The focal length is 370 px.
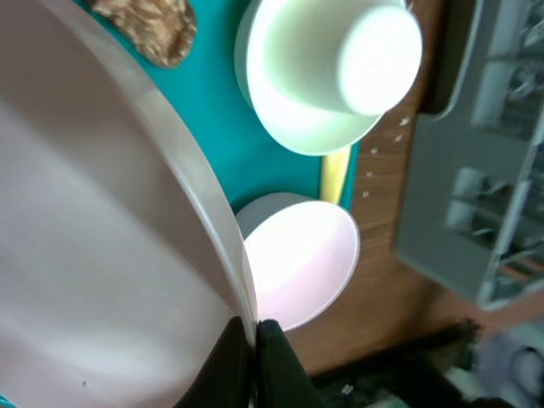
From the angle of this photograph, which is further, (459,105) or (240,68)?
(459,105)

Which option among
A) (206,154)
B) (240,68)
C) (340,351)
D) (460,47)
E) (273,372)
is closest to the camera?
(273,372)

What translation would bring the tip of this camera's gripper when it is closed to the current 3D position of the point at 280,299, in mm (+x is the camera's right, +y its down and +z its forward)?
(13, 50, 229)

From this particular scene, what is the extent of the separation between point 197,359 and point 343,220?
204 millimetres

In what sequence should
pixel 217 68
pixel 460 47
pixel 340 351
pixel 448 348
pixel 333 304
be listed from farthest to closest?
pixel 448 348
pixel 340 351
pixel 333 304
pixel 460 47
pixel 217 68

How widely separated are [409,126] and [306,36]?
0.609ft

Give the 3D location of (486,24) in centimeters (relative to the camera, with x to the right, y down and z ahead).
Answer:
(15.9, -13.3, 27.9)

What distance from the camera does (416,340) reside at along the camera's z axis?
52.0 centimetres

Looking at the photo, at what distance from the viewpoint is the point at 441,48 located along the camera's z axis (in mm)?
323

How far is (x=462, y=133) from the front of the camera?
312mm

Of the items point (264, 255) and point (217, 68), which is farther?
point (264, 255)

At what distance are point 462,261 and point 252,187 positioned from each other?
206 mm

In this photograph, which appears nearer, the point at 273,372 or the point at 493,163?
the point at 273,372

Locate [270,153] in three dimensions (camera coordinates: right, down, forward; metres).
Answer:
(-0.002, -0.039, 0.286)

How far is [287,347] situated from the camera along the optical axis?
0.249 feet

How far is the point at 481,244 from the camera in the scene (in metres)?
0.322

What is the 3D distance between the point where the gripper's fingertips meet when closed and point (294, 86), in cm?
15.5

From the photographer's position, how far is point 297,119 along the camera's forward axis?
0.232 meters

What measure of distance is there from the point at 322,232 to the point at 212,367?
9.94 inches

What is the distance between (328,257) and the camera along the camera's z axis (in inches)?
12.78

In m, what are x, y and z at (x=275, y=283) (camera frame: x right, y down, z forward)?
(0.003, 0.072, 0.331)

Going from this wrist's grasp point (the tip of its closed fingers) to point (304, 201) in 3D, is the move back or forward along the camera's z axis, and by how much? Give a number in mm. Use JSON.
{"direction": "forward", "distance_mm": 177}

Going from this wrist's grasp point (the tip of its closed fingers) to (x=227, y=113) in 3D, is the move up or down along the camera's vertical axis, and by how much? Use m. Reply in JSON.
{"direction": "up", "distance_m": 0.097}

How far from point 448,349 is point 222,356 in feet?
1.833

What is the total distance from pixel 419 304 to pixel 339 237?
24.2cm

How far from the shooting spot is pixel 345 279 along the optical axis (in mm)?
315

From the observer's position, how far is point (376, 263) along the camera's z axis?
1.337 feet
